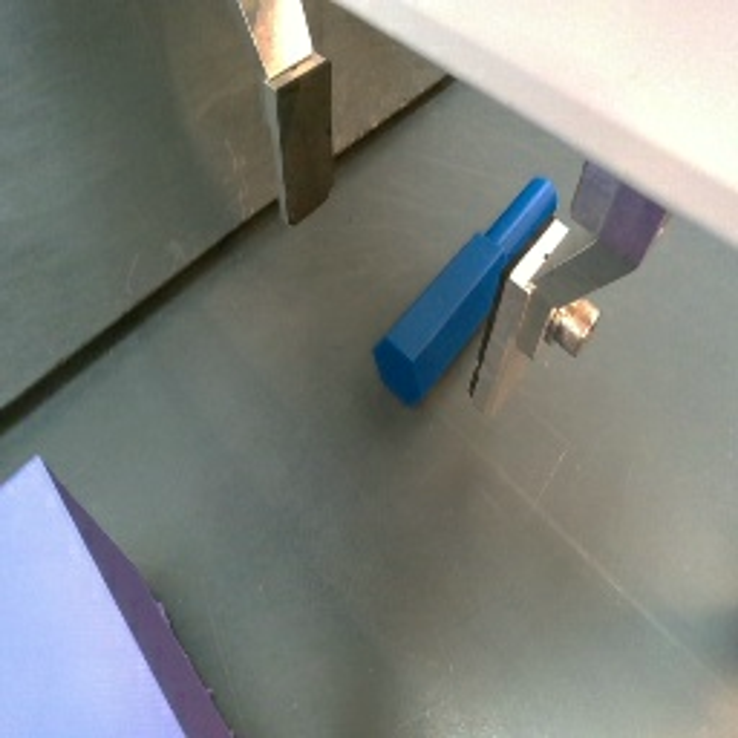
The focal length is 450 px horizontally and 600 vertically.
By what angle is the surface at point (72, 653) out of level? around 1°
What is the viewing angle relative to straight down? around 37°
